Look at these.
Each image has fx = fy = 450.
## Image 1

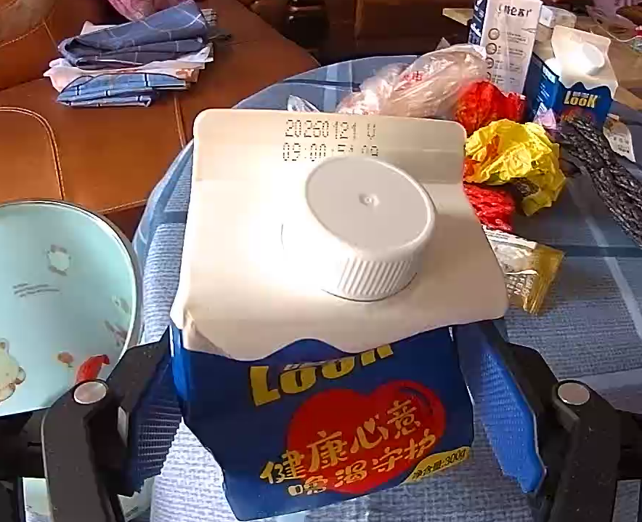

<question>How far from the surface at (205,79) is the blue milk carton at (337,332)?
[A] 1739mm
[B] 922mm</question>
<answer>B</answer>
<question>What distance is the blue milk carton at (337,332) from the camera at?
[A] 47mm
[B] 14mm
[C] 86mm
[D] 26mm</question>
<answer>C</answer>
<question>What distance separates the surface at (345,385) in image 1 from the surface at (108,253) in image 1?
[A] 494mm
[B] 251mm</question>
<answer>B</answer>
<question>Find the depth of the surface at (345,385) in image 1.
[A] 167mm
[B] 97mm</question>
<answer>B</answer>
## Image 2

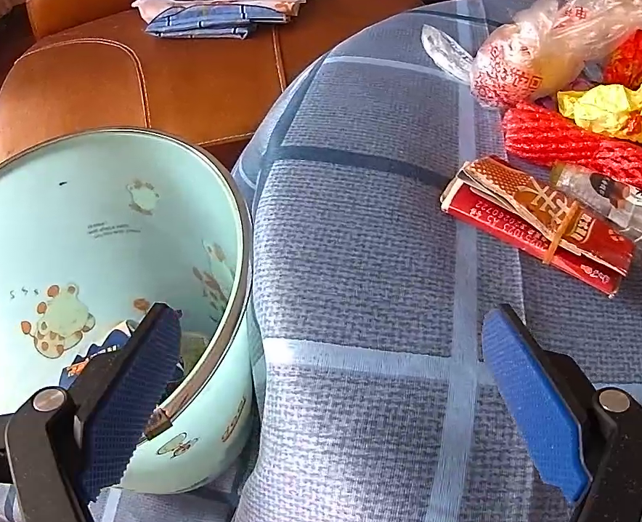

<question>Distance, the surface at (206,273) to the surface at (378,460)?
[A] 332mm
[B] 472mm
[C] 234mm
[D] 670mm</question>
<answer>C</answer>
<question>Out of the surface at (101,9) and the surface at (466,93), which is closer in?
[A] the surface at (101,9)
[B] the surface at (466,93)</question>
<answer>B</answer>
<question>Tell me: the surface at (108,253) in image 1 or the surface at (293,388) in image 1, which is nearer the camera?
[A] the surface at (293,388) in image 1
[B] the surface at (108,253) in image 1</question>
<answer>A</answer>
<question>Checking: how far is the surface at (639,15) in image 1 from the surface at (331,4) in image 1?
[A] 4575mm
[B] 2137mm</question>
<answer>B</answer>
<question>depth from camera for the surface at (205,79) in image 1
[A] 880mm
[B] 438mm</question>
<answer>A</answer>
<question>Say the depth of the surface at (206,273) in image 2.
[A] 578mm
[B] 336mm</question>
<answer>B</answer>
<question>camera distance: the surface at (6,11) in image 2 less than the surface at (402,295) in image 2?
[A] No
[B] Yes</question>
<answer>A</answer>
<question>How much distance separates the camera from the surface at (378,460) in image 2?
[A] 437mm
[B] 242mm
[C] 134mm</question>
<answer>C</answer>
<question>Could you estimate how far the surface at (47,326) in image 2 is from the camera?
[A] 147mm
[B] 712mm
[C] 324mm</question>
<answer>C</answer>
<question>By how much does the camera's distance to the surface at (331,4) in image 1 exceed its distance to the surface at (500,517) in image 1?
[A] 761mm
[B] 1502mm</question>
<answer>B</answer>
